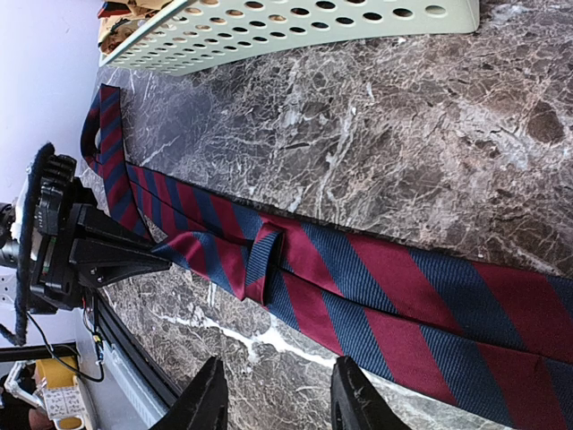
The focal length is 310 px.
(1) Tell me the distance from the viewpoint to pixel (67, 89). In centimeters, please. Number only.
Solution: 61
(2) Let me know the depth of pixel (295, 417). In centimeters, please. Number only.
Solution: 16
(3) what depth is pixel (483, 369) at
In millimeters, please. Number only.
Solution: 91
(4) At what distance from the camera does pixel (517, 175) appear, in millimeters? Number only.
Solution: 93
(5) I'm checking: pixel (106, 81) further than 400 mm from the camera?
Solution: Yes
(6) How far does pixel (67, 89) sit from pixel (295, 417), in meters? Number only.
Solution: 0.84
